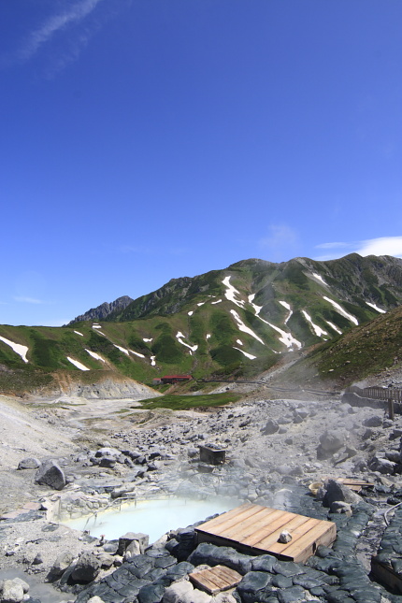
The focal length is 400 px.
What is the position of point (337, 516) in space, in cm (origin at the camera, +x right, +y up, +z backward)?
(508, -803, -1491)

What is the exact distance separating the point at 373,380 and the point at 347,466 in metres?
34.7

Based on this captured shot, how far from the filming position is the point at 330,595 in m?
9.32

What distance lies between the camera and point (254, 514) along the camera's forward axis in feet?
43.6

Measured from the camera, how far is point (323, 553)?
37.2ft

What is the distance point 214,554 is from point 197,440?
2550 cm

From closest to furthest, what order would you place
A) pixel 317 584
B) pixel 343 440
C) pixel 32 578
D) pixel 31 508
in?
pixel 317 584
pixel 32 578
pixel 31 508
pixel 343 440

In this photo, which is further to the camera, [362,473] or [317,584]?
[362,473]

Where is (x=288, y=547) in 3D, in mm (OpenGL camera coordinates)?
(2372, -6672, -10828)

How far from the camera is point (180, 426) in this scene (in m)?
48.4

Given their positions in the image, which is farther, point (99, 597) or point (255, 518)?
point (255, 518)

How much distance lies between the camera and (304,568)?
10.3 m

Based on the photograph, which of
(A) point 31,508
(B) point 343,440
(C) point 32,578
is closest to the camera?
(C) point 32,578

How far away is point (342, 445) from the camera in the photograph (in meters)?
24.1

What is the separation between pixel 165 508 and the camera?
19812 mm

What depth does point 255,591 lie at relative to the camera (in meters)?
9.27

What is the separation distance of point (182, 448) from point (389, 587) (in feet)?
82.9

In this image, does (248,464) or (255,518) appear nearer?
(255,518)

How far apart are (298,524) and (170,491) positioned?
11400 millimetres

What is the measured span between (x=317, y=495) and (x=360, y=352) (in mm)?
54939

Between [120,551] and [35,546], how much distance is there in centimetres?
321

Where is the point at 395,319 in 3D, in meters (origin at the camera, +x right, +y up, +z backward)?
(36.36, -3.31, -74.44)

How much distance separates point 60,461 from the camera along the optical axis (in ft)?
95.7
